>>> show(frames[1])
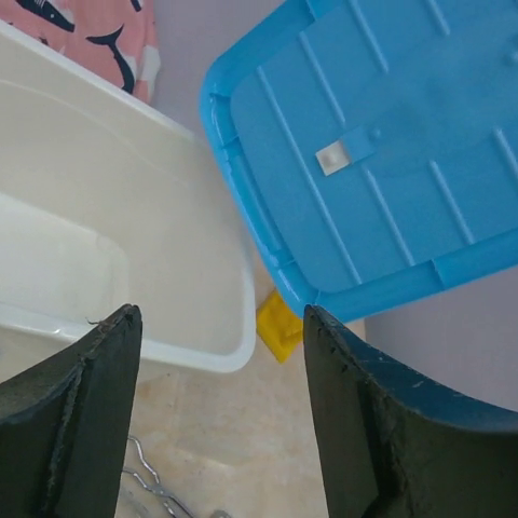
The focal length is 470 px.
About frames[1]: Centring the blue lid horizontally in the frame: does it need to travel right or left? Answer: Left.
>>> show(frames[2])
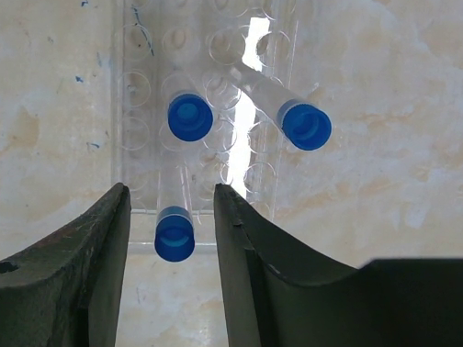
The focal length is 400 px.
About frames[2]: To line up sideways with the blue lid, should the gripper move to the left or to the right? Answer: Right.
